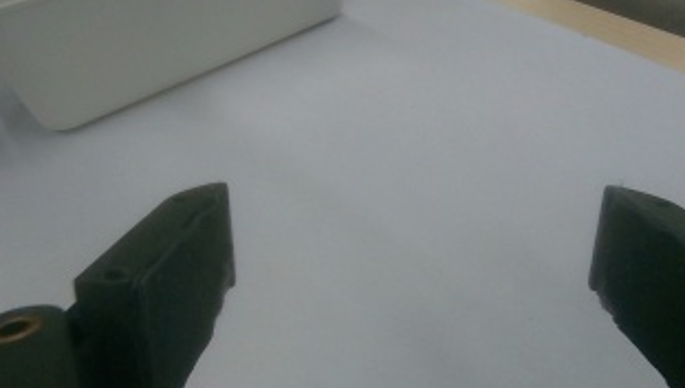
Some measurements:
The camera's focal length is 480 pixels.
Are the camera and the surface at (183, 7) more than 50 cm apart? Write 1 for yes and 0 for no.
0

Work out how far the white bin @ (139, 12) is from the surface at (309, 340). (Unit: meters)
It's about 0.243 m.

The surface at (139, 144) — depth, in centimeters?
It's roughly 32.4 cm from the lens.

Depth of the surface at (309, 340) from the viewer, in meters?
Maybe 0.221 m.

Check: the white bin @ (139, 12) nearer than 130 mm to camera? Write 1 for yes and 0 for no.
0

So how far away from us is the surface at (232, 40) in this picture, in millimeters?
Somewhere near 375 mm.

